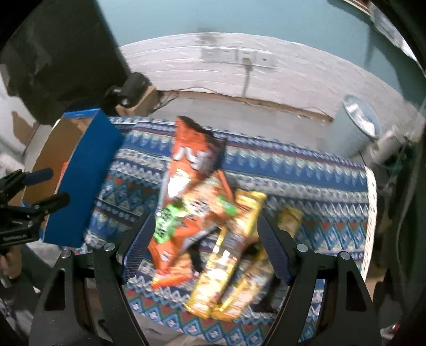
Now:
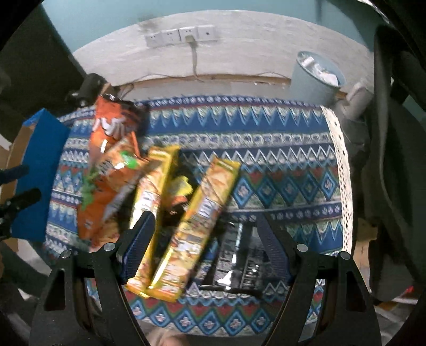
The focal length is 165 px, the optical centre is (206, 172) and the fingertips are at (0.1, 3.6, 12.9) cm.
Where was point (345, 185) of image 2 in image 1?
[370, 237]
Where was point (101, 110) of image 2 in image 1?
[182, 136]
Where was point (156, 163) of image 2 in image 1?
[247, 209]
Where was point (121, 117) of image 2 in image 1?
[207, 151]
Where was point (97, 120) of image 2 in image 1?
[180, 148]
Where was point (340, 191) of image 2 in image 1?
[365, 242]
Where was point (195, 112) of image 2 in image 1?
[270, 158]
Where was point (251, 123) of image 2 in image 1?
[314, 177]
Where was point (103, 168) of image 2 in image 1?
[197, 209]
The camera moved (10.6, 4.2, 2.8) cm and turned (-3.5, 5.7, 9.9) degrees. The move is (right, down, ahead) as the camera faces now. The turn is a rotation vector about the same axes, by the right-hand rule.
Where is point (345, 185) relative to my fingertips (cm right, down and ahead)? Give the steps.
In image 1: (370, 237)
Lens distortion: too large to triangulate
Depth: about 19.6 cm
Right of the camera: about 22.8 cm
Down from the camera: about 2.1 cm
Offset = (right, down, depth) - fingertips = (22.8, 2.1, 19.6) - (0.1, 3.6, 12.9) = (22.7, -1.5, 6.7) cm
Between the fingers? no
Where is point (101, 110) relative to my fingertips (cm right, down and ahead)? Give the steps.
In image 1: (182, 136)
Lens distortion: too large to triangulate
Depth: about 22.3 cm
Right of the camera: about -17.8 cm
Down from the camera: about -10.6 cm
Offset = (right, down, depth) - fingertips = (-17.8, -10.6, 22.3) - (0.1, 3.6, 12.9) = (-17.9, -14.2, 9.4) cm
Between the fingers? no
